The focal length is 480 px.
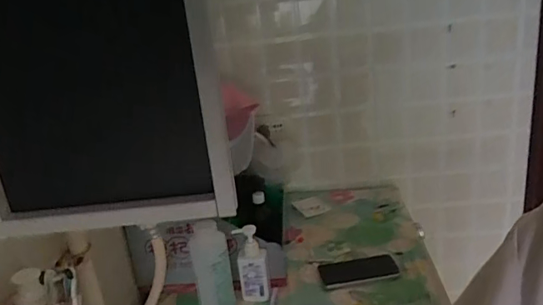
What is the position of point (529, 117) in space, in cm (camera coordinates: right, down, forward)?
(66.6, -9.1, 125.2)

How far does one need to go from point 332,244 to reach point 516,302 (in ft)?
2.732

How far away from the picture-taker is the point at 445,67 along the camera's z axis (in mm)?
1224

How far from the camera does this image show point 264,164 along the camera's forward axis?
3.728 ft

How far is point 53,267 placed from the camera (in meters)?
0.618

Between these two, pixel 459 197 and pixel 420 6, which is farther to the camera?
pixel 459 197

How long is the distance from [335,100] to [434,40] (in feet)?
1.005

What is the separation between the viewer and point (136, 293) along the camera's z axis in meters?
1.006

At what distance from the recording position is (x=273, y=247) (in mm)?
994

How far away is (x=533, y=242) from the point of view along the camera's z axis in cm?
29.1

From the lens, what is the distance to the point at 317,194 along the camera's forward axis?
1.315 m

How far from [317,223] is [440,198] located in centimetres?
38.4

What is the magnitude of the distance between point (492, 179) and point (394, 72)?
1.371 ft

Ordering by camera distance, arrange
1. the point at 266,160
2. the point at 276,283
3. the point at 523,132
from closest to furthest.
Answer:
the point at 276,283
the point at 266,160
the point at 523,132

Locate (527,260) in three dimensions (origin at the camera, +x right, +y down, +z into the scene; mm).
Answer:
(153, 64, 290)

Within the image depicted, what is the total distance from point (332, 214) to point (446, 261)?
0.391 m

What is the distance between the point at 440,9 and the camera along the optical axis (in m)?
1.101

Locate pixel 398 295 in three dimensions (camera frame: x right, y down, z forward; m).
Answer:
(0.240, 0.270, 0.915)

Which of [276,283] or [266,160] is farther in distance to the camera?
[266,160]

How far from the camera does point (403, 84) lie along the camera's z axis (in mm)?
1223

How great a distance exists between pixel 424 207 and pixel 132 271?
0.800 meters

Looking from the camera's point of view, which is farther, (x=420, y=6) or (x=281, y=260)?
(x=420, y=6)

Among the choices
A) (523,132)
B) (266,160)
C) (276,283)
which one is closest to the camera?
(276,283)
